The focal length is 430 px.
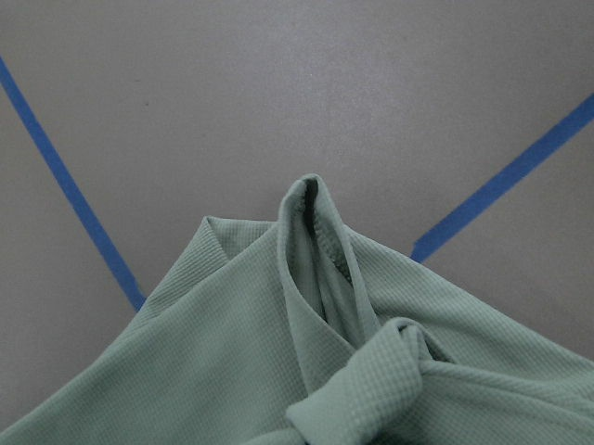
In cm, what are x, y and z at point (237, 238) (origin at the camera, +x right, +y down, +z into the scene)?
(-3.4, 1.0, 23.9)

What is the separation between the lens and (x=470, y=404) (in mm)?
176

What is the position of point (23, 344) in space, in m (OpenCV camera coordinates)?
(-0.164, 0.074, 0.255)

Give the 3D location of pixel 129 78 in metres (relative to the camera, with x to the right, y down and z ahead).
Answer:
(-0.114, -0.097, 0.291)

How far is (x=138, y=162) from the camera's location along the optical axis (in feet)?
0.889

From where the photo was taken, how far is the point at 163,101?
279 mm

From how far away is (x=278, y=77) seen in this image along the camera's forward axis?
262 mm

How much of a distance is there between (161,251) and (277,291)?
0.078 meters

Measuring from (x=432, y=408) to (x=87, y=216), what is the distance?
22.5cm

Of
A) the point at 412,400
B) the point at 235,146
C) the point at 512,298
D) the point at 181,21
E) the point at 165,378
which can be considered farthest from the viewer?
the point at 181,21

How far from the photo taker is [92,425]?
22.0 centimetres

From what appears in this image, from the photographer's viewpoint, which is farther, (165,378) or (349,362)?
(165,378)

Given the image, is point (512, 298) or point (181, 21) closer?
point (512, 298)

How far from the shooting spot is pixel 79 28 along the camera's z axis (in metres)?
0.315

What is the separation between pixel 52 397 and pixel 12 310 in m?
0.074

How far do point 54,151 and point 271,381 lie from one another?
214mm

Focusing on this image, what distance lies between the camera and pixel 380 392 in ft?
0.516

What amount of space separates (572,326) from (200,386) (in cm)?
17.8

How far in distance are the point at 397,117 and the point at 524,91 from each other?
0.066m

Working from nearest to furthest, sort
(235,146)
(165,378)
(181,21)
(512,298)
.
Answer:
1. (512,298)
2. (165,378)
3. (235,146)
4. (181,21)

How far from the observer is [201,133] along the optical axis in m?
0.265

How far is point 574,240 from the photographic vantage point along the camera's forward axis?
7.92 inches

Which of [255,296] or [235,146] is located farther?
[235,146]
